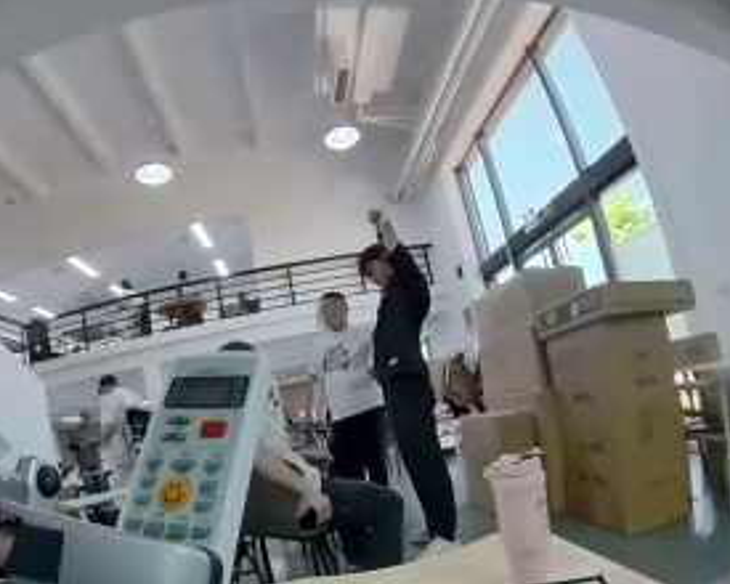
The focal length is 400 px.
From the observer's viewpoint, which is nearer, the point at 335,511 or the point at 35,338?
the point at 335,511

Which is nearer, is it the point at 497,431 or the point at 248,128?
the point at 497,431

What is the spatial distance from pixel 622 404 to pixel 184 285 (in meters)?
7.216

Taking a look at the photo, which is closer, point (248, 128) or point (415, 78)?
point (415, 78)

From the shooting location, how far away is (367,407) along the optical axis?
256.1 cm

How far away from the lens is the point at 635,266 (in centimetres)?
373.2

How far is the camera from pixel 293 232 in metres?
7.438

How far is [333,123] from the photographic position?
718.3cm

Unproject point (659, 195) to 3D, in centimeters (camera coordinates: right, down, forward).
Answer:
(229.4, -88.6, 291.1)

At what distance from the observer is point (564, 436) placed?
2.230m

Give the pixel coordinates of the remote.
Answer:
(184,444)

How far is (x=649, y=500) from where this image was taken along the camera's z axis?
1617mm

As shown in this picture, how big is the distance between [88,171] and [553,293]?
7800 mm

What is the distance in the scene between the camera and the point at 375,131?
738.2 centimetres

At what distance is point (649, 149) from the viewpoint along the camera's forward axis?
2971mm

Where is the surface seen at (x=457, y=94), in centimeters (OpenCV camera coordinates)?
(137.4, -300.3, 605.6)

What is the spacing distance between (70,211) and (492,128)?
7.263 m

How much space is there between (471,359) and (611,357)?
470.8 centimetres
